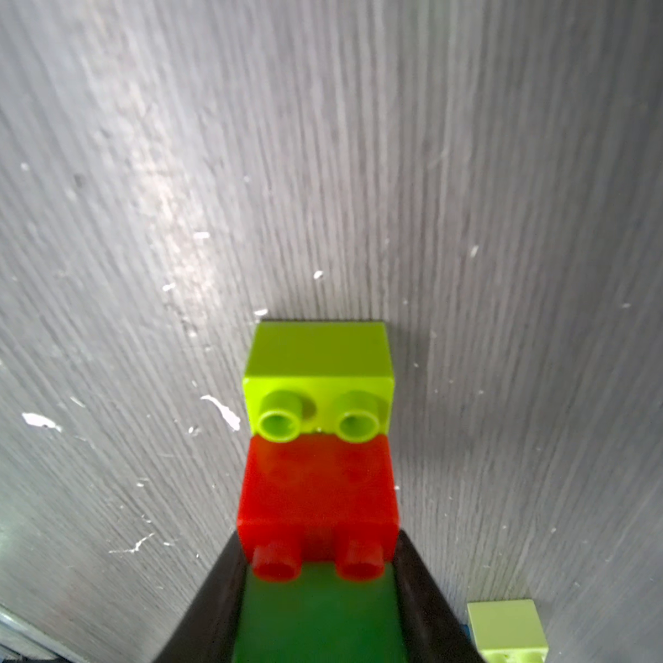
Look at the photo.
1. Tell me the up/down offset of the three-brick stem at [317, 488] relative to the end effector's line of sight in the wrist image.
up: 0.028 m
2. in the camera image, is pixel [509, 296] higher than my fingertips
yes
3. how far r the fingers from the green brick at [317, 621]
0.025 m
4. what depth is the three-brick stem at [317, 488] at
0.075 m
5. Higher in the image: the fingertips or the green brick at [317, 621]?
the fingertips
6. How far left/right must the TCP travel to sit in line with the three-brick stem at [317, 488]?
left: 0.003 m
